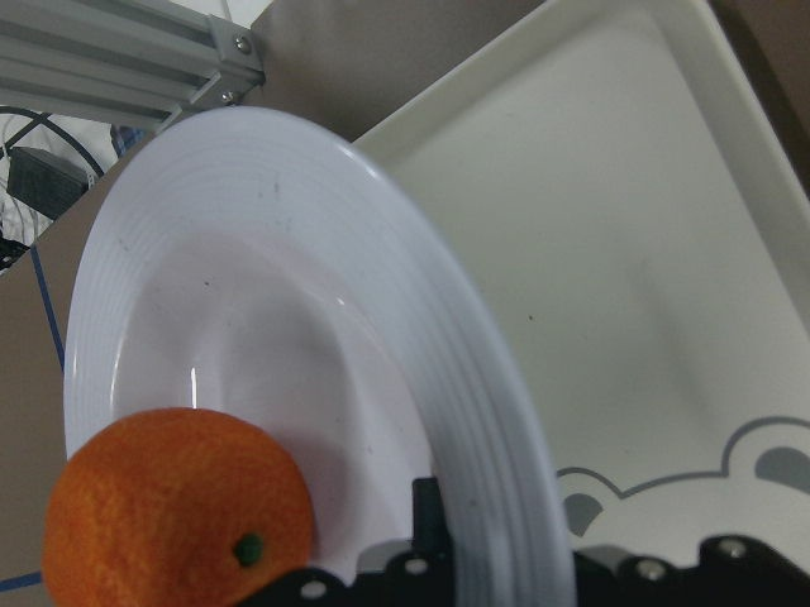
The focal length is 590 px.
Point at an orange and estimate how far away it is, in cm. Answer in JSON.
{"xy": [181, 506], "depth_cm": 14.7}
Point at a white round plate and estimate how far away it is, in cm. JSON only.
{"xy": [262, 281], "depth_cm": 16.7}
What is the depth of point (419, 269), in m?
0.116
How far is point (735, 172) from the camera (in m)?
0.178
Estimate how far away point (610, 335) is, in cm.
20.2
